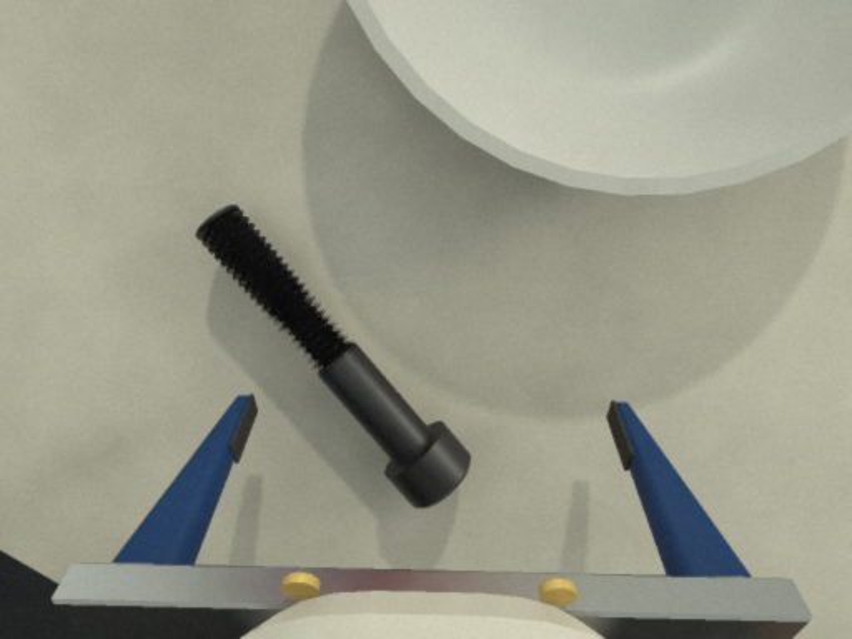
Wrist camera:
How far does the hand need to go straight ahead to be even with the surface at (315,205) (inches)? Roughly 1.3 in ahead of the tips.
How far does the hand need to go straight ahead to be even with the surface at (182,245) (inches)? Roughly 1.1 in ahead of the tips.
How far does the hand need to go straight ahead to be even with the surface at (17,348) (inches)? Roughly 0.6 in ahead of the tips.
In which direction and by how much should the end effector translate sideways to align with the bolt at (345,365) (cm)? Roughly 1.9 cm left for the bolt at (345,365).
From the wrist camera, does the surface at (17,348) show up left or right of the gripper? I'd say left.
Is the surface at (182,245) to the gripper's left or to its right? I'd say left.
